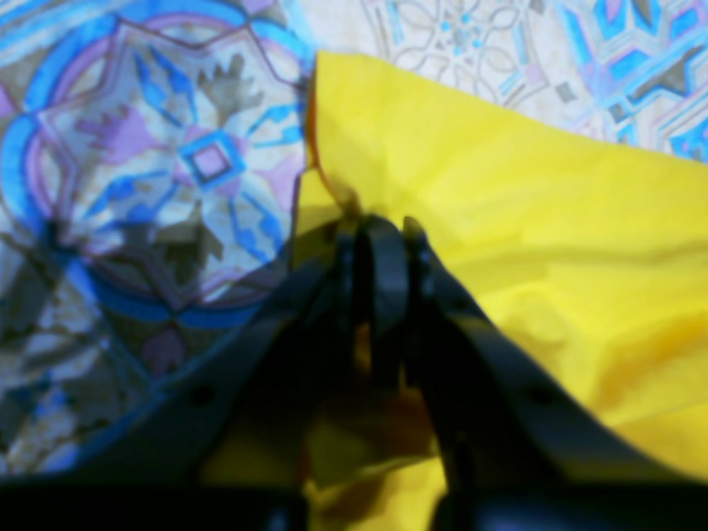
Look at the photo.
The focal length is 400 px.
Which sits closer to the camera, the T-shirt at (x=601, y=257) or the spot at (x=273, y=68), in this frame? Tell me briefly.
Going with the spot at (x=273, y=68).
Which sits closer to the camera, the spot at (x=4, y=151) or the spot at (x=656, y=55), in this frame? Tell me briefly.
Going with the spot at (x=4, y=151).
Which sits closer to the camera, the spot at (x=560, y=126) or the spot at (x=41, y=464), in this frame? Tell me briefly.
Going with the spot at (x=41, y=464).
